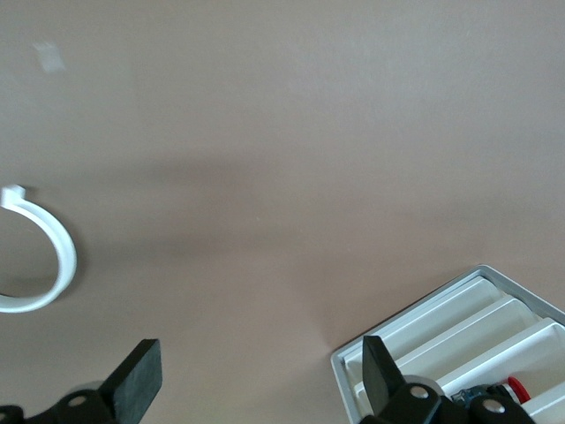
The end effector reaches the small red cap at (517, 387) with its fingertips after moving 0.272 meters to the right, 0.150 meters down and 0.206 meters forward.
